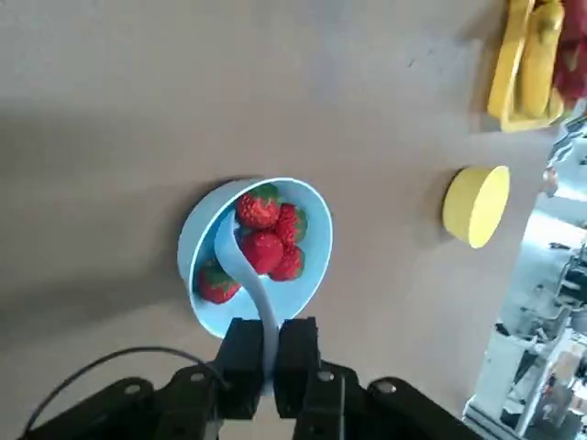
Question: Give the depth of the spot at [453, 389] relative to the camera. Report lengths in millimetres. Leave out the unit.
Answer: 833

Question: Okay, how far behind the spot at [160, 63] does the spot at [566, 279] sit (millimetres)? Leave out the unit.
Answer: 5075

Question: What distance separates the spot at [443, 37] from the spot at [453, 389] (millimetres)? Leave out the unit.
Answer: 778

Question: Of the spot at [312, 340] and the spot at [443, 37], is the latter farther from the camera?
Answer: Yes

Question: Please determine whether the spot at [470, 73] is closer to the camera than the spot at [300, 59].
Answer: No

